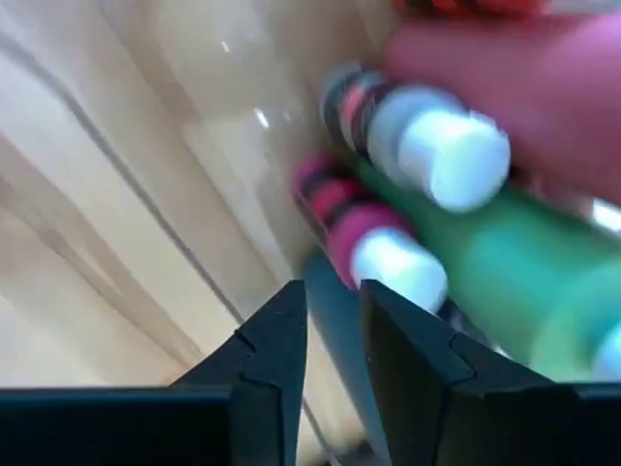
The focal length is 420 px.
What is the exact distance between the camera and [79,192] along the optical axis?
193 mm

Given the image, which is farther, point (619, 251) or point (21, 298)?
point (21, 298)

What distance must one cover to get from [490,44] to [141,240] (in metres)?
0.176

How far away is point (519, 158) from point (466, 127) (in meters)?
0.019

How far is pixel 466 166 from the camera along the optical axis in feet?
0.408

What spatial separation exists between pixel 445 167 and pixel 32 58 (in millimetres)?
166

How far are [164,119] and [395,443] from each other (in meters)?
0.164

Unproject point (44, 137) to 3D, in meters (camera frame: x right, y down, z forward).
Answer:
(-0.116, -0.042, 0.179)

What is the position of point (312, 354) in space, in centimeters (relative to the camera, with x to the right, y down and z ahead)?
(0.1, 8.0, 27.8)

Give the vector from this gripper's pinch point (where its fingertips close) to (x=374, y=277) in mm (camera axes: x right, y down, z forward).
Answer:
(13, -3, 29)

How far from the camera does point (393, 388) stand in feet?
0.283

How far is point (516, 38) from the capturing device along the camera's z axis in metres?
0.123

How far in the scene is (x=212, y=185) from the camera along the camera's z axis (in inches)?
8.27

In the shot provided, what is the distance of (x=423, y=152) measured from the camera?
0.127 m

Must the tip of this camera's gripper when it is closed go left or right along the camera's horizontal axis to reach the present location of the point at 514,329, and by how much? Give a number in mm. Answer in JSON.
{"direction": "right", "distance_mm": 48}

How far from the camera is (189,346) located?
9.80 inches

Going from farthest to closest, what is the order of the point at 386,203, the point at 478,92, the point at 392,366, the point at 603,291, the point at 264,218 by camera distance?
the point at 264,218
the point at 386,203
the point at 478,92
the point at 603,291
the point at 392,366

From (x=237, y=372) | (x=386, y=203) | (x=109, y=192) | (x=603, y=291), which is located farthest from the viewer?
(x=109, y=192)

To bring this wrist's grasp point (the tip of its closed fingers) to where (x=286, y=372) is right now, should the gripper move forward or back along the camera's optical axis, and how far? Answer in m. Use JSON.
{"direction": "back", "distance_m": 0.047}

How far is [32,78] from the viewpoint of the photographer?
0.169 meters

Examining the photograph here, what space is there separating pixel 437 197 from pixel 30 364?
23.1 cm

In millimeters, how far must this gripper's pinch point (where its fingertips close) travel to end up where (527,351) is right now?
51

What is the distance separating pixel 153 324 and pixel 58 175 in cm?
9.5

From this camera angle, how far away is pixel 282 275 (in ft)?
0.803

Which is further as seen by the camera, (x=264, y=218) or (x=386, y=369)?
(x=264, y=218)

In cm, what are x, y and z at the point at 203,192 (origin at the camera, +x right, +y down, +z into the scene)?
(-5.4, -2.1, 21.0)
